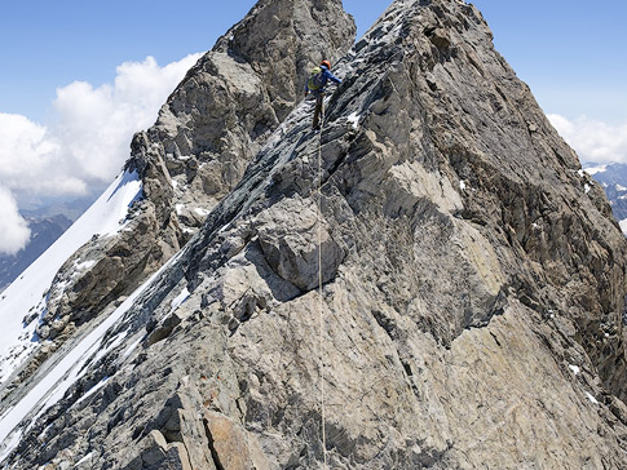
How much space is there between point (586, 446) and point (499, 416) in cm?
523

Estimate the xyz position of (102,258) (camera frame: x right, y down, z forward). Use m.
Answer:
(-14.69, 1.65, 40.95)

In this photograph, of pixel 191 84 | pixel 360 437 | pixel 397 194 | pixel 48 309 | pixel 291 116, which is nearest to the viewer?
pixel 360 437

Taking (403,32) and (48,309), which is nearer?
(403,32)

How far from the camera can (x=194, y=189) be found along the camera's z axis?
4845 cm

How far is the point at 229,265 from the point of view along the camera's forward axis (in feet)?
54.5

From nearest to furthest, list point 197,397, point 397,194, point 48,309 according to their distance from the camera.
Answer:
point 197,397
point 397,194
point 48,309

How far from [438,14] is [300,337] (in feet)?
53.3

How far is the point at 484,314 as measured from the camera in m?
20.9

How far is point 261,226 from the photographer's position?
17141 millimetres

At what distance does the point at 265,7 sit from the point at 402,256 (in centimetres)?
3600

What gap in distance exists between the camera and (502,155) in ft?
83.9

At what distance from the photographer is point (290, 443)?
14.3 metres

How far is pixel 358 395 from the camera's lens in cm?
1575

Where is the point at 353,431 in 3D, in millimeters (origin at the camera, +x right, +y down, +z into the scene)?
(976, 4909, 15162)

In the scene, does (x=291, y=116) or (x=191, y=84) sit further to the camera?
(x=191, y=84)

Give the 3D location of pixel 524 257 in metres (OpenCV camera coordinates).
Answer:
(8.23, 0.91, 24.97)

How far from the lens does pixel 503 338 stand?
21187 millimetres

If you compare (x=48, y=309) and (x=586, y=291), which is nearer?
(x=586, y=291)

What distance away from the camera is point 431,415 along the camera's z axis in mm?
17058

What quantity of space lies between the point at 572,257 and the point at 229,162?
28323 mm

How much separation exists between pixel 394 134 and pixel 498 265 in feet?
21.1

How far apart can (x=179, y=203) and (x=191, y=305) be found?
3266cm
